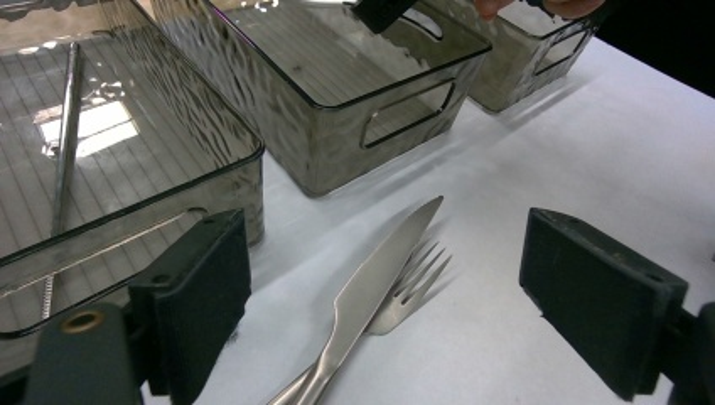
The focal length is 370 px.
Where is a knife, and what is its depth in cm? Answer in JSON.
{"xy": [363, 292], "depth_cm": 19.3}
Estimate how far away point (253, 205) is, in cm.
18.6
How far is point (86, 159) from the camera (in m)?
0.232
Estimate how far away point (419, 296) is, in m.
0.209
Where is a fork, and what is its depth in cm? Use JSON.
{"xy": [400, 302], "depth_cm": 20.9}
